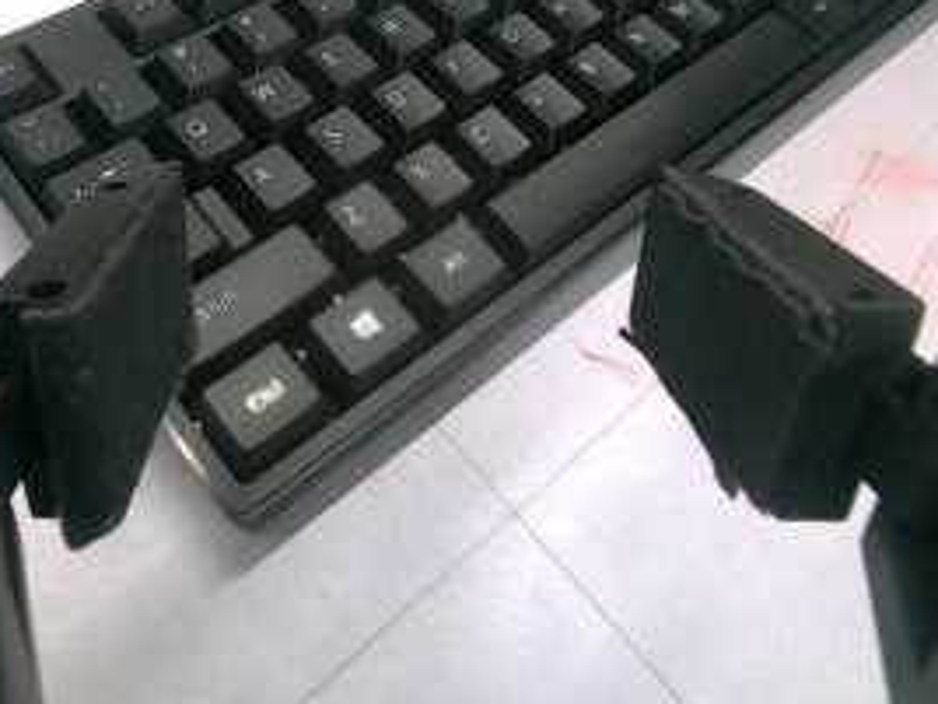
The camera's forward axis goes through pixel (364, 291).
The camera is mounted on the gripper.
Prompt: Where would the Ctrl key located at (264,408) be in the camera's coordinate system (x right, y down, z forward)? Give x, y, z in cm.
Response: (-1.8, 2.1, 13.7)

